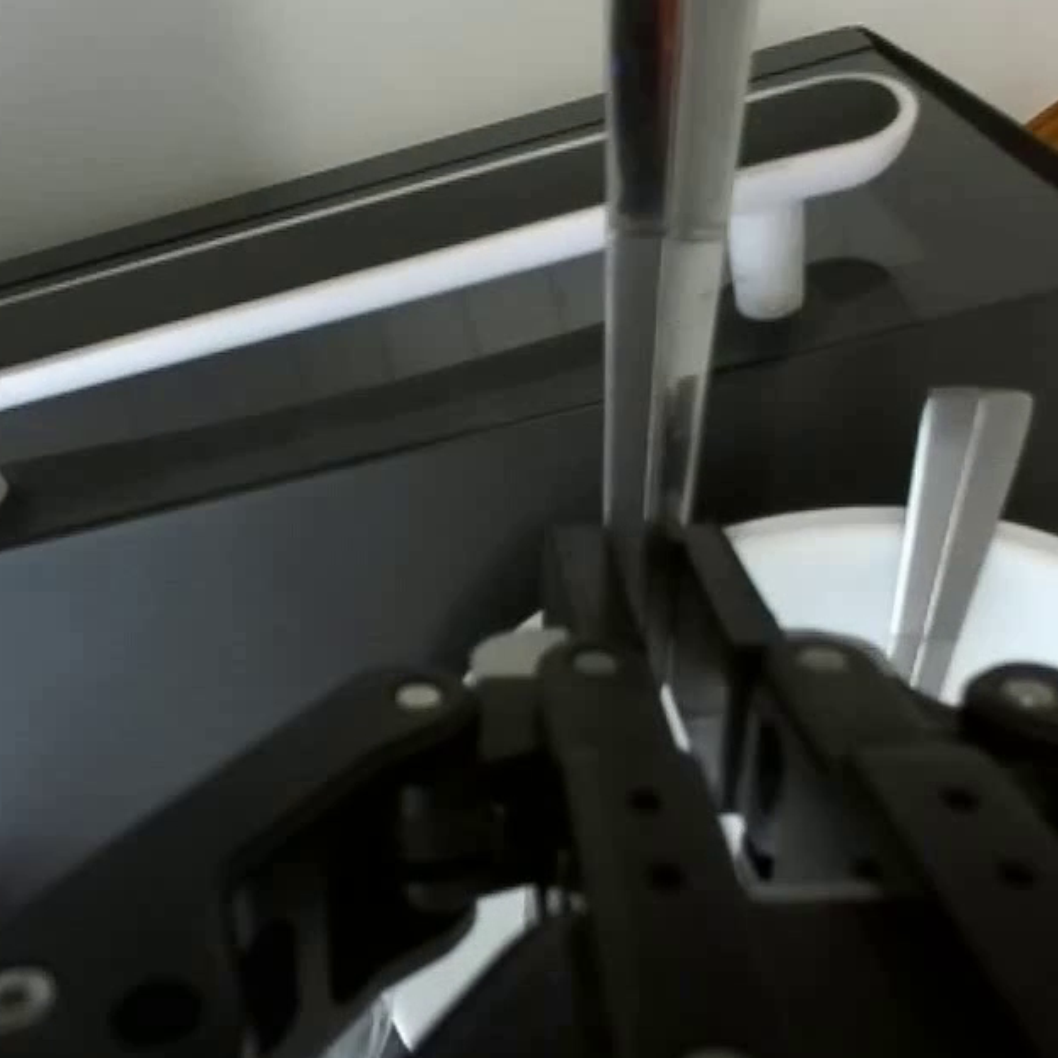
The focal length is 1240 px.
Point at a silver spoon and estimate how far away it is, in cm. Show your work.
Location: (970, 441)
Edge pixels: (904, 526), (988, 547)
Span in pixels = √((988 − 904)² + (547 − 526)²) = 87 px
Actual span ≈ 1.4 cm
Depth = focal length × actual span ÷ span in pixels = 1240 × 1.4 ÷ 87 = 20.0 cm
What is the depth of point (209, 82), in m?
0.395
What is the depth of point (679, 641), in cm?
16.3
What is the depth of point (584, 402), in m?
0.217
